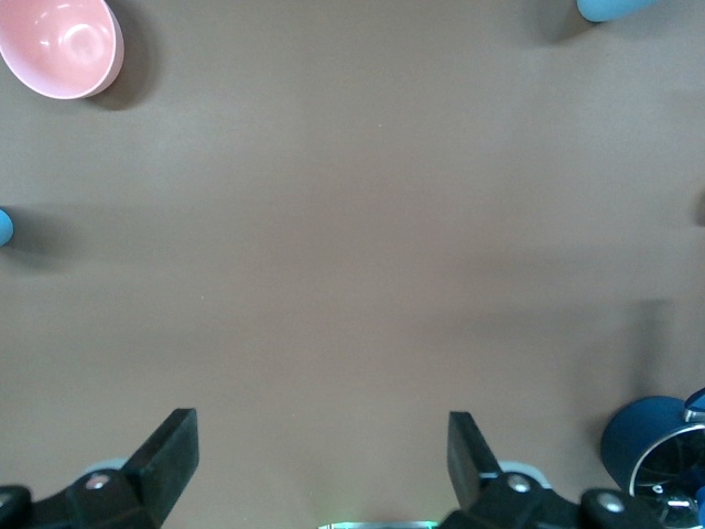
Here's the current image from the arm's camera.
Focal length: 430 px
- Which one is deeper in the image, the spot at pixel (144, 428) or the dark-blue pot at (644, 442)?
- the spot at pixel (144, 428)
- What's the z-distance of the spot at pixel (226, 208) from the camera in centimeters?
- ~57.1 cm
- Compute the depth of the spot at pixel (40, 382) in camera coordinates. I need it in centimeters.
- ~63.7 cm
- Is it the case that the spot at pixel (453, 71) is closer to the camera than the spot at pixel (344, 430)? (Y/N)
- Y
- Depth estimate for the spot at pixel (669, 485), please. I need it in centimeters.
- ~59.3 cm
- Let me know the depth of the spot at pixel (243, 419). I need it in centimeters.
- ~64.4 cm
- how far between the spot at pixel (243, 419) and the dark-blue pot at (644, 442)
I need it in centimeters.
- ~55.9 cm
